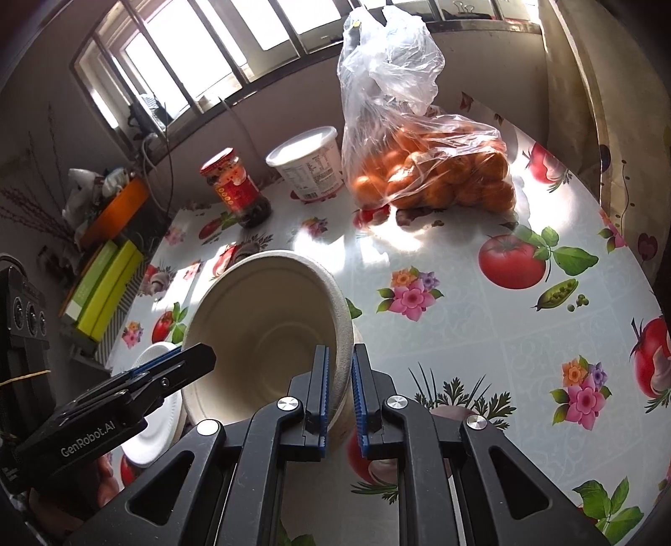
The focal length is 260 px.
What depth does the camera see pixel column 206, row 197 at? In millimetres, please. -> 610
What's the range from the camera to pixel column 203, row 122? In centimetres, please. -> 46
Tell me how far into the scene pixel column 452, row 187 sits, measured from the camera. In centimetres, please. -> 25
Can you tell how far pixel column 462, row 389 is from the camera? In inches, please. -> 6
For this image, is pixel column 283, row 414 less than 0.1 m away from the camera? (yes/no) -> yes
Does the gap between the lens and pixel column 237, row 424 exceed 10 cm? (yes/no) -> no
